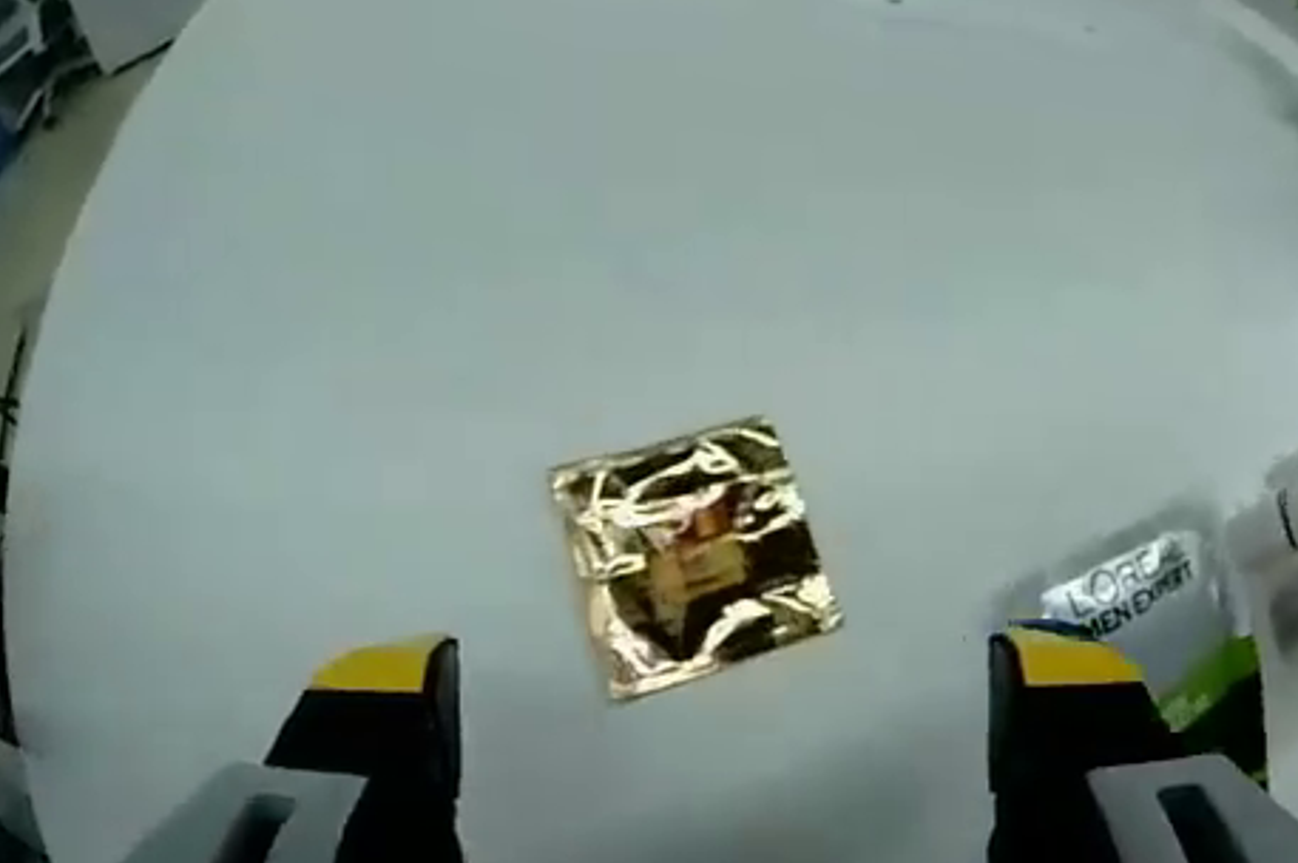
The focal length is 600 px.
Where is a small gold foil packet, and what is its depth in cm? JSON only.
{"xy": [694, 554], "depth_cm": 15.3}
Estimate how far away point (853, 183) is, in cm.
21.7
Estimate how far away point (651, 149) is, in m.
0.21
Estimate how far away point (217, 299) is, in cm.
16.6
